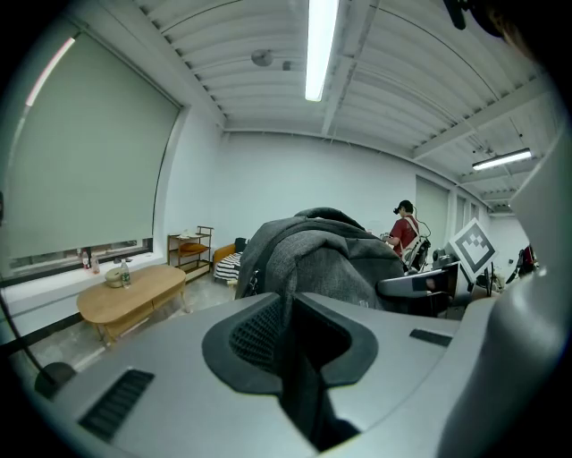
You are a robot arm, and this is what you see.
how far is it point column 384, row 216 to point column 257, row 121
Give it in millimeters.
Roughly 3791 millimeters in a straight line.
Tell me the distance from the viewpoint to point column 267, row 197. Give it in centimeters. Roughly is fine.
Point column 267, row 197 sits about 296 centimeters away.
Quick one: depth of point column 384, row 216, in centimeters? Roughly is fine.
The depth is 284 centimeters.
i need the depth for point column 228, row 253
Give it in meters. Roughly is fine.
Roughly 2.56 meters.
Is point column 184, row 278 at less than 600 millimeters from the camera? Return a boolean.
false
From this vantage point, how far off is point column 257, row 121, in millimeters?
Around 2679 millimeters.
